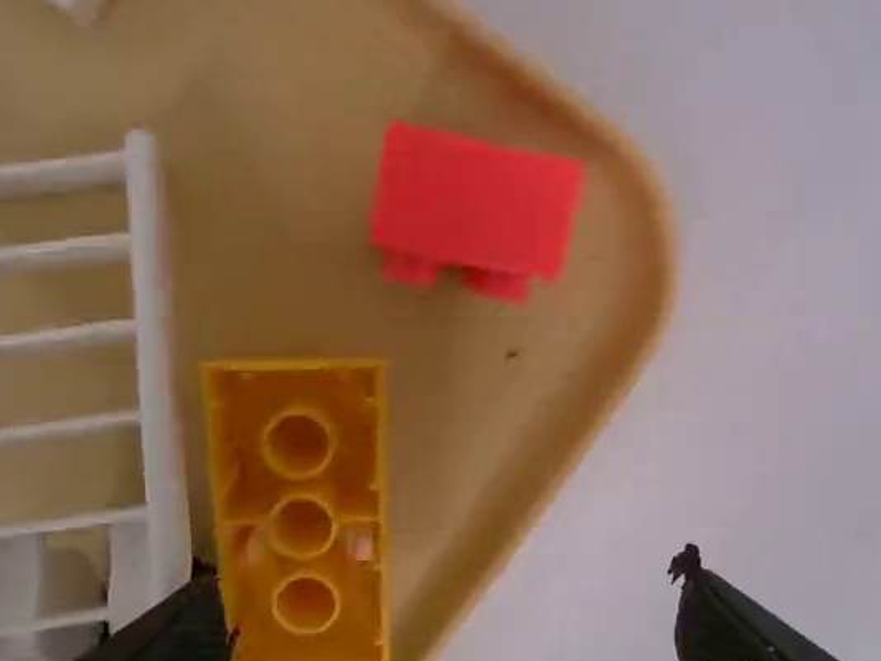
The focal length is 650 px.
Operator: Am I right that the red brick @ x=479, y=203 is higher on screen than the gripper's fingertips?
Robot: Yes.
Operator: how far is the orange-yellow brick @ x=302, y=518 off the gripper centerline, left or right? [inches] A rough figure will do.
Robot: 1 in left.
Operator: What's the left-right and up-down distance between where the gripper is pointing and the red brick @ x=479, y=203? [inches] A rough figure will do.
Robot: 0 in right / 2 in up.
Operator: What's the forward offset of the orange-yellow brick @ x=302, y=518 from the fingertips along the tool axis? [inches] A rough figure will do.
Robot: 1 in.
